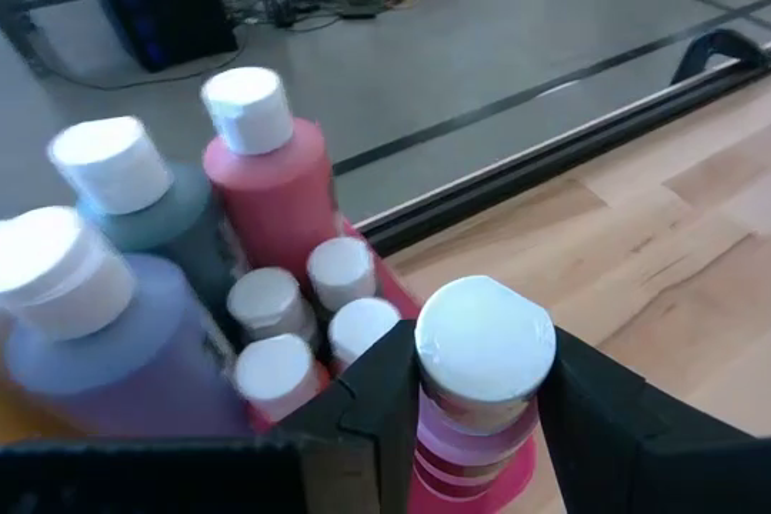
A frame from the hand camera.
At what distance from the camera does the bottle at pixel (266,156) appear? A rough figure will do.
Maybe 18 cm.

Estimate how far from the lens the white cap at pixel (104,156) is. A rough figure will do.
14 cm.

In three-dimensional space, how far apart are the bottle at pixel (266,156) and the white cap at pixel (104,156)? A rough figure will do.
Best guess: 5 cm.

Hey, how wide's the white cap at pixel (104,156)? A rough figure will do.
I'd say 3 cm.

